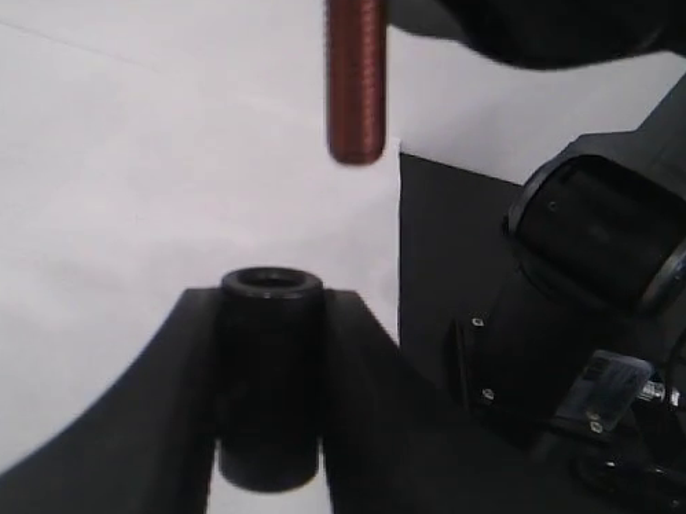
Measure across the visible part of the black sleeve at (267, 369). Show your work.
Real size ≈ 3.6 cm
Endpoints: (263, 492), (271, 267)
Apparent size = √((271 - 263)² + (492 - 267)²) = 225 px
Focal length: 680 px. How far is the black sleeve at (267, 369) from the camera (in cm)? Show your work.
Distance = focal length · real size / apparent size = 680 · 3.6 / 225 = 10.9 cm
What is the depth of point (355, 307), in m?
0.109
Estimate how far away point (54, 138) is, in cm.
58.5
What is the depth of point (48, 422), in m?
0.374
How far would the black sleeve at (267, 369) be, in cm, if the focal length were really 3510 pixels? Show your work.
Distance = focal length · real size / apparent size = 3510 · 3.6 / 225 = 56.2 cm
